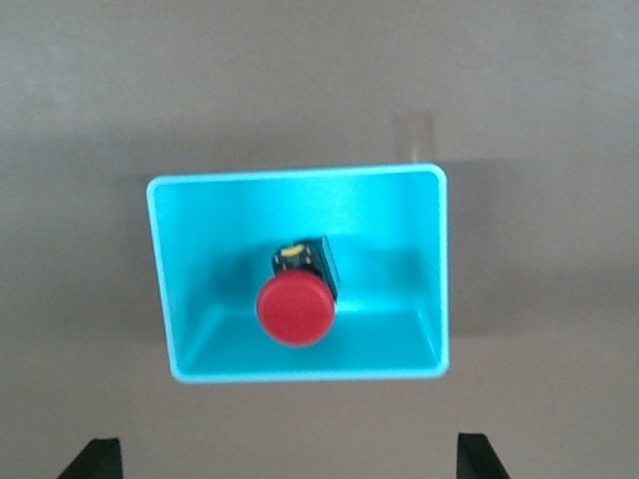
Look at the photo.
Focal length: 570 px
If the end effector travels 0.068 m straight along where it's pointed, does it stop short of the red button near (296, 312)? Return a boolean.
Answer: true
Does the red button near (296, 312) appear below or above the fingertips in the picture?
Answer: above
